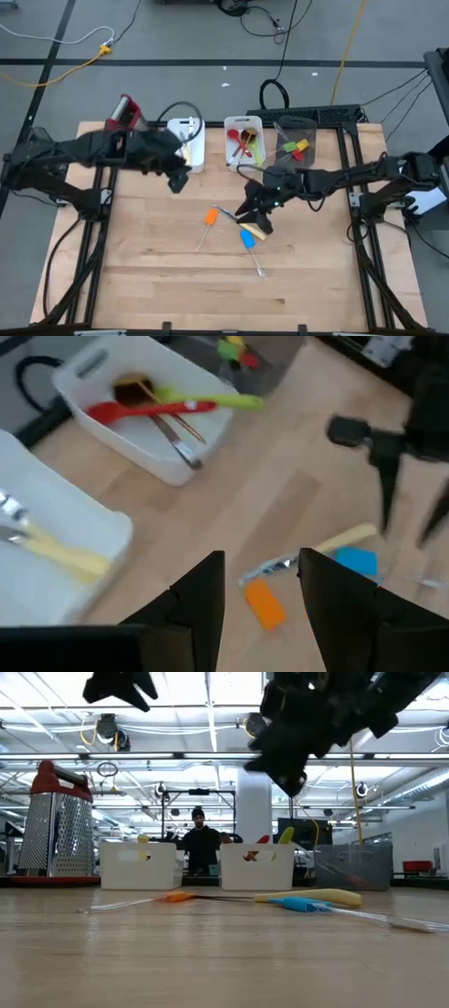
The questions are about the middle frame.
- What's the hand-relative offset to the orange spatula located at column 264, row 604?
a: 30 mm to the left / 179 mm down / 207 mm forward b: 30 mm to the right / 179 mm down / 207 mm forward c: 30 mm to the right / 179 mm up / 207 mm forward d: 30 mm to the left / 179 mm up / 207 mm forward
- b
- Robot, how far forward along the tool axis is the red spoon located at column 131, row 409 from your fingertips?
a: 317 mm b: 177 mm
- a
- For alignment with the red spoon located at column 131, row 409, would you move the gripper left or right?
a: right b: left
- b
- For the red spoon located at column 131, row 409, give the up-or-down offset from the gripper's boresight in the wrist image.
a: 41 mm down b: 41 mm up
- b
